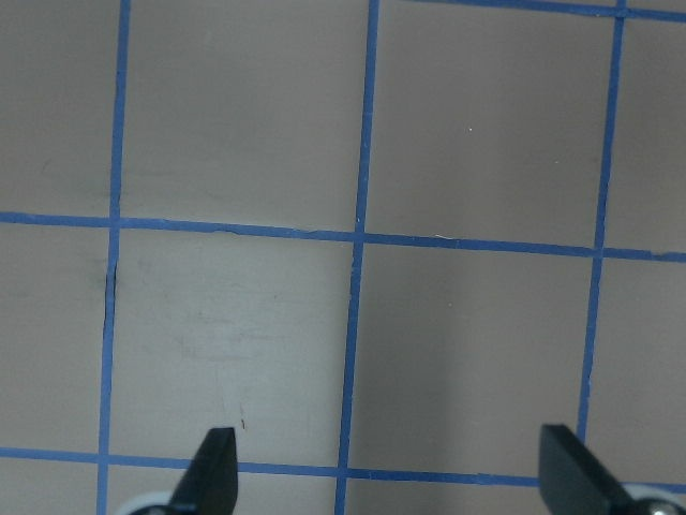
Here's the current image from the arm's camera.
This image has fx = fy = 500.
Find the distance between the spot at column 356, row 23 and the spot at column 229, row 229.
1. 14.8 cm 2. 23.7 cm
2
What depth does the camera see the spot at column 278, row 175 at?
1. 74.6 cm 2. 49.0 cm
2
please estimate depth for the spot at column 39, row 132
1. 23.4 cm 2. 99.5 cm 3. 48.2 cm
3
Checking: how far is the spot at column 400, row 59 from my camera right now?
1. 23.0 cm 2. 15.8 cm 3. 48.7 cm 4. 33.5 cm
3
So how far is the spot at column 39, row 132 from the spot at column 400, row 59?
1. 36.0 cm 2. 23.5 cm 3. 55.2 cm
1
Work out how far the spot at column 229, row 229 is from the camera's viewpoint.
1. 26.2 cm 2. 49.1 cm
2
